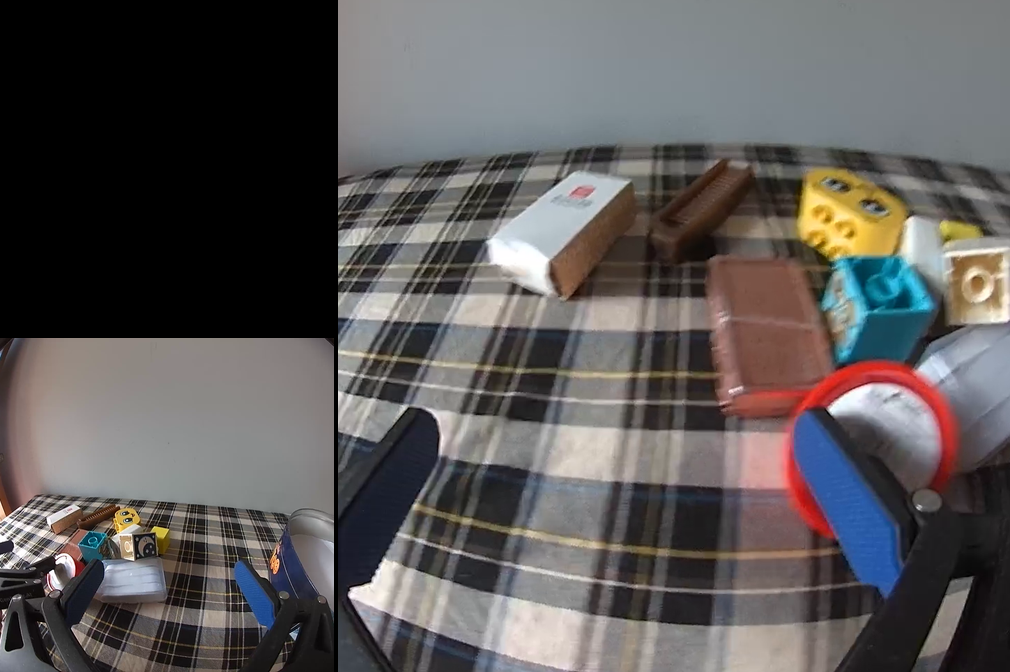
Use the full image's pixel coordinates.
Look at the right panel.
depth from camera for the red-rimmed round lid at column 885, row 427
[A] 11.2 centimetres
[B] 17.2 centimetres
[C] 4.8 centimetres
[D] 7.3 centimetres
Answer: [A]
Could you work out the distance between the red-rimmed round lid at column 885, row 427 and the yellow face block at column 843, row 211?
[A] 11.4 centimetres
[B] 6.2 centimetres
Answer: [A]
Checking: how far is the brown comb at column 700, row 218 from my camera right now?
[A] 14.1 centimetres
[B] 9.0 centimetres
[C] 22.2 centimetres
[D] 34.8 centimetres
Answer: [C]
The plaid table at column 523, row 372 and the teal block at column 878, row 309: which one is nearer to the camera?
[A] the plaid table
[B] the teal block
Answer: [B]
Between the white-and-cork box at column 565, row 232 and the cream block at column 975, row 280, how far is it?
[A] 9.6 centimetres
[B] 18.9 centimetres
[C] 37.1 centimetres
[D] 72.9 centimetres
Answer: [B]
